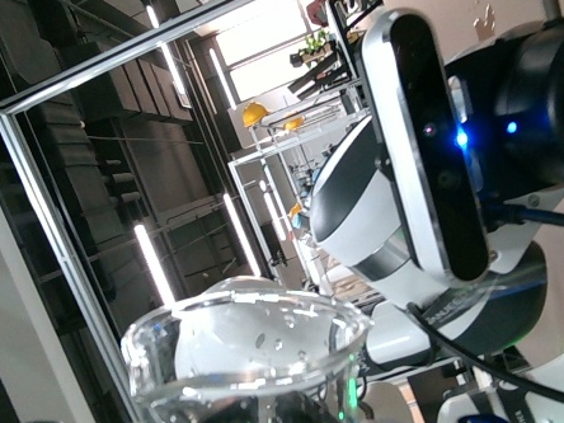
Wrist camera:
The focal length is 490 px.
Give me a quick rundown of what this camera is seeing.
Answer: A clear glass container sits close to the lens at the bottom, with a white and black robot arm behind it and a silver-edged camera bar on the right. The view is tilted, showing a workshop-like room with a metal frame, shelving, yellow hard hats and a dark ceiling with strip lights. A bright window is at the top.
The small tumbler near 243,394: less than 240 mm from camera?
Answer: Yes
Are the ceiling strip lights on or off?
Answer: On
